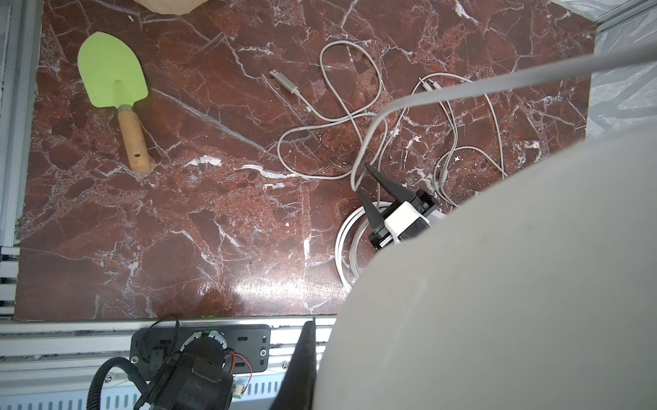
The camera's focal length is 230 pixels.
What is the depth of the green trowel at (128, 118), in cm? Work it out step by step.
Actual span ≈ 19.7 cm
Edges: (96, 32), (148, 172)
Span in pixels = √((148 - 96)² + (172 - 32)²) = 149 px
Depth = focal length × actual span / span in pixels = 230 × 19.7 / 149 = 30.4 cm
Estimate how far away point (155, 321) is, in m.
0.354
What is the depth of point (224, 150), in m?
0.373
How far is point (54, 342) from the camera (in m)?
0.322
